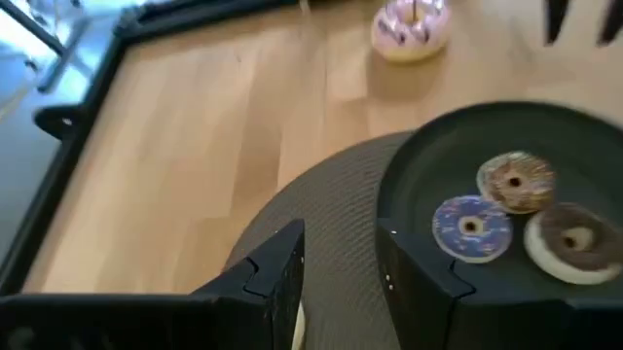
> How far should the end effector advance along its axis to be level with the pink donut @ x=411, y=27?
25.5 cm
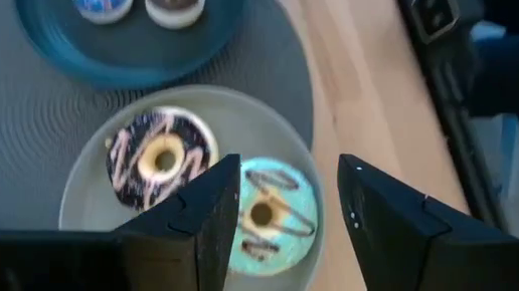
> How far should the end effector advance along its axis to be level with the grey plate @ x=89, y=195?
10.4 cm
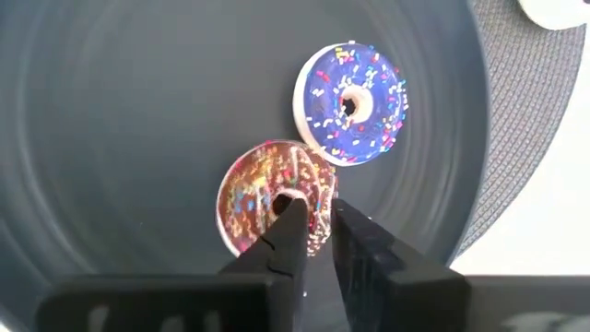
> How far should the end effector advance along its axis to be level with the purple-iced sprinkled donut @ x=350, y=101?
2.4 cm
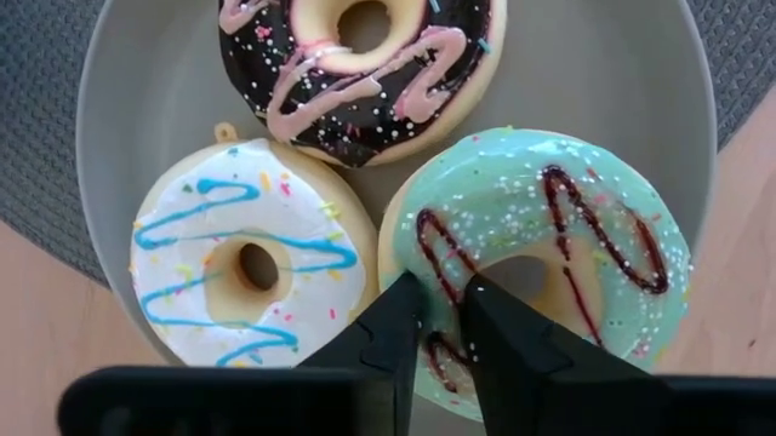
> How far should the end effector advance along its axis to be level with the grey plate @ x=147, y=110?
3.8 cm
